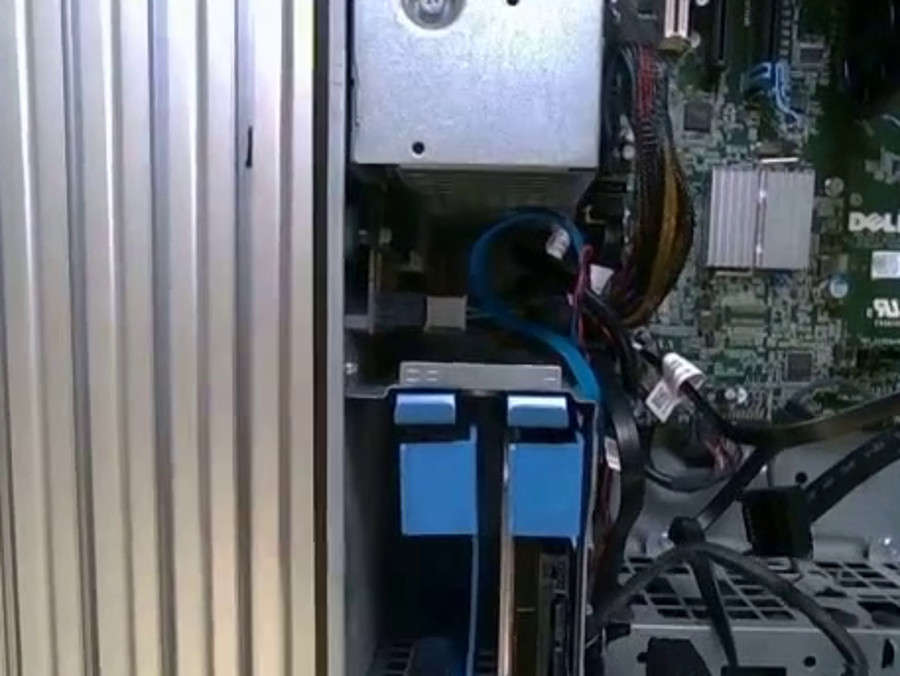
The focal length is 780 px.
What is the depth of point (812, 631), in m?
0.28
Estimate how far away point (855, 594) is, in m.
0.32
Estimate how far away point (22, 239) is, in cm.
36.1
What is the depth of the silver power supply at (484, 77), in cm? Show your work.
True size ~ 6.2 cm
Opposite edges: (351, 77), (601, 77)
Size in pixels = 601 - 351 = 250 px
Depth = focal length * true size / size in pixels = 780 * 6.2 / 250 = 19.3 cm
